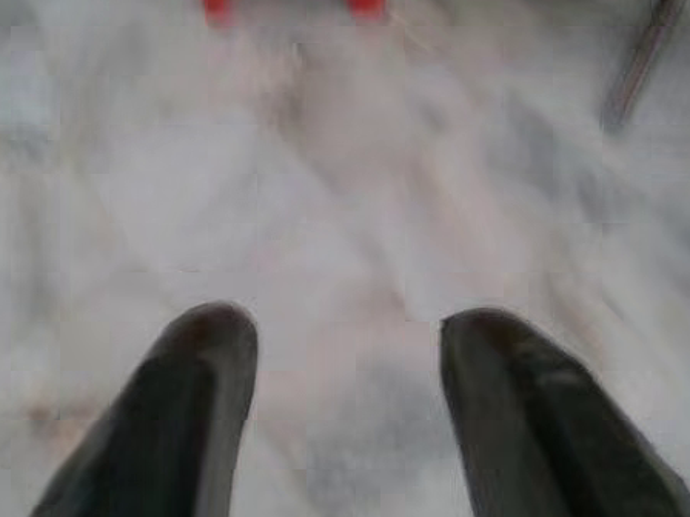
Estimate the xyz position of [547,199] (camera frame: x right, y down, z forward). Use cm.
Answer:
(28.7, -8.4, 90.3)

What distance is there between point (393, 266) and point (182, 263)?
0.305m

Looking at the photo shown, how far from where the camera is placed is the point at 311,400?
0.780 meters

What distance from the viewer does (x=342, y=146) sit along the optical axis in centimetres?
97.5

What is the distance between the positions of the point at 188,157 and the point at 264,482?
1.723ft

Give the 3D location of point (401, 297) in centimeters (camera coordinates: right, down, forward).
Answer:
(7.5, 5.3, 84.3)

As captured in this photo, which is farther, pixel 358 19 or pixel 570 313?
pixel 358 19

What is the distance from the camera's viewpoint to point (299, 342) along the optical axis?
822mm

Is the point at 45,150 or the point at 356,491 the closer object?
the point at 356,491

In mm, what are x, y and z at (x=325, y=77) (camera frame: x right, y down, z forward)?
(-34, -304, 1054)

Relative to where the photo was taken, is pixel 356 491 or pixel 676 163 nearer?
pixel 356 491

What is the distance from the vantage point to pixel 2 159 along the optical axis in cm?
102.6

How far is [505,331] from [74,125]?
43.43 inches

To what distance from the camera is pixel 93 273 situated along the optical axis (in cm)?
89.3

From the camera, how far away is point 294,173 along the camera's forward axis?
0.956 metres

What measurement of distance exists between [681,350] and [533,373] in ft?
2.744

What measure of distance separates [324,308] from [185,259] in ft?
0.724

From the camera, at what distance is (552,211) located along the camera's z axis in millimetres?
893

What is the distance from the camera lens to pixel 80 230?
3.061ft

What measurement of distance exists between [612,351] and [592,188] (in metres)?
0.243

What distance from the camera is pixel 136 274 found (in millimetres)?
887
